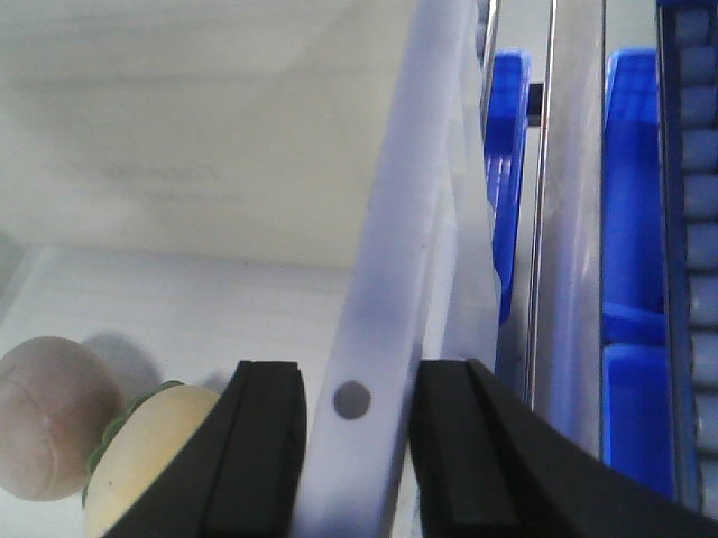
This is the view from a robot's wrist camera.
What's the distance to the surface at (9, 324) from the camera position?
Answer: 40cm
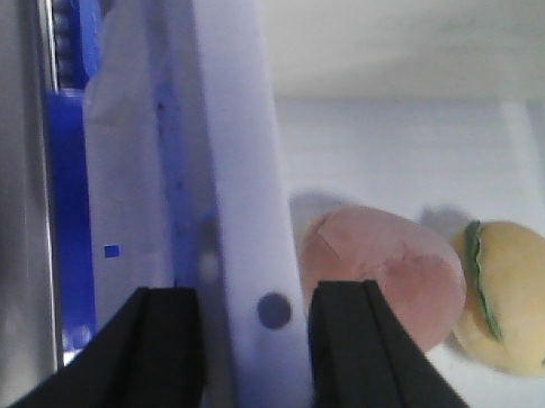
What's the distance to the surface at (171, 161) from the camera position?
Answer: 12cm
